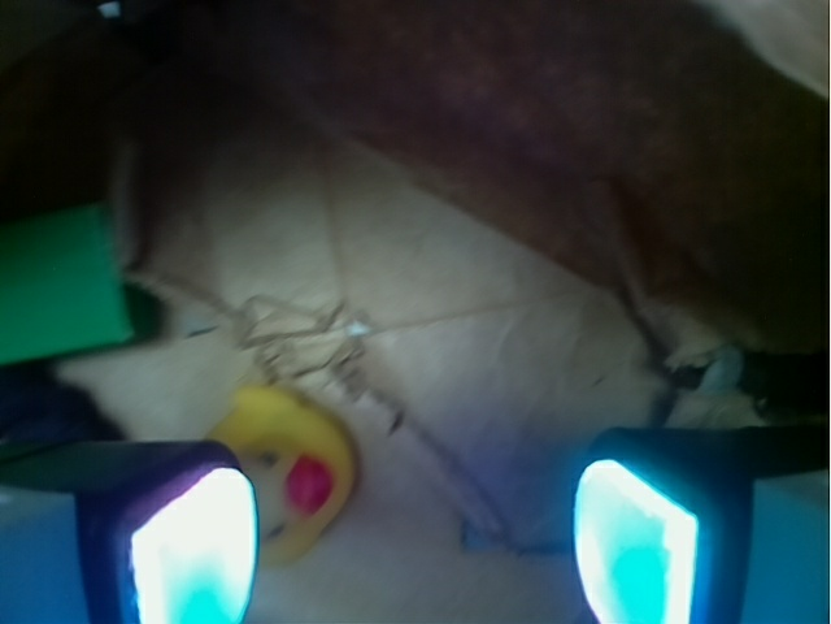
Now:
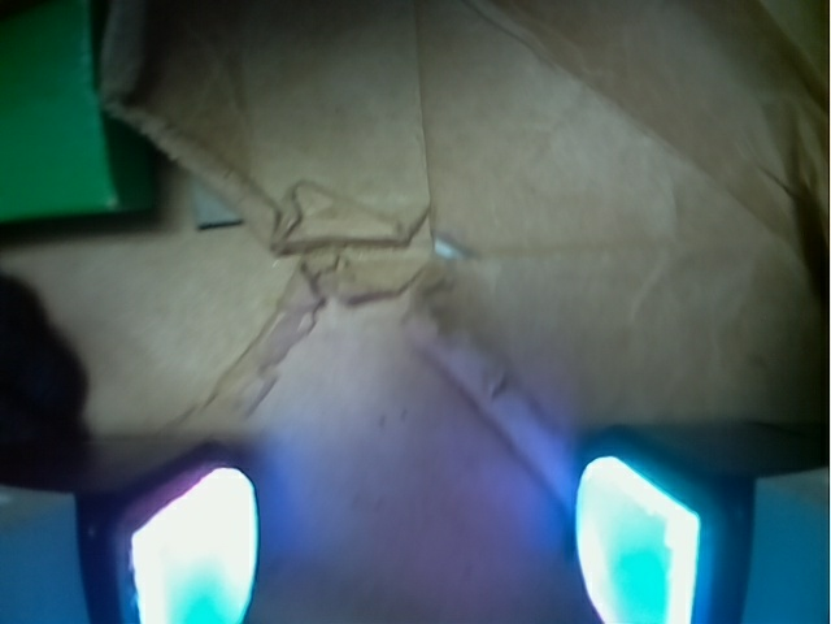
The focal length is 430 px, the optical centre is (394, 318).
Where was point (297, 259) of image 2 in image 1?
[257, 349]
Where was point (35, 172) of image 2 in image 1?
[74, 318]
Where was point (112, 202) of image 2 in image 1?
[124, 337]
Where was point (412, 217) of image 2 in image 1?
[331, 310]
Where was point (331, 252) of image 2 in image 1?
[279, 342]
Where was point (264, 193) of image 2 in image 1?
[229, 307]
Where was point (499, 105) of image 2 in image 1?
[384, 222]
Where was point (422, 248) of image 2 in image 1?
[340, 331]
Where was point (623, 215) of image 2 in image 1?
[480, 288]
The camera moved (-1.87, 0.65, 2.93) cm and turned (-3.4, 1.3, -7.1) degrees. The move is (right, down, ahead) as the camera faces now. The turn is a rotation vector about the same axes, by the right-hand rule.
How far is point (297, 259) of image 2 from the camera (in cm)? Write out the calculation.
Match in image 1: (257, 349)
Lens distortion: small
With the camera's turn undone = (257, 349) rotated by (3.4, -1.3, 7.1) degrees = (245, 306)
Disparity in x = 245 - 297 = -52 px
Pixels from centre = 245 - 394 = -149 px
Depth = (focal length * move right - pixels from centre * move ahead) / disparity = (430 * (-1.87) - (-149) * 2.93) / (-52) = (-804.1 - (-436.57)) / (-52) = -367.53 / (-52) = 7.1 cm
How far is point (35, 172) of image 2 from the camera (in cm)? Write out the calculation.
Match in image 1: (74, 318)
Lens distortion: too large to triangulate
Depth by eye: about 5.3 cm
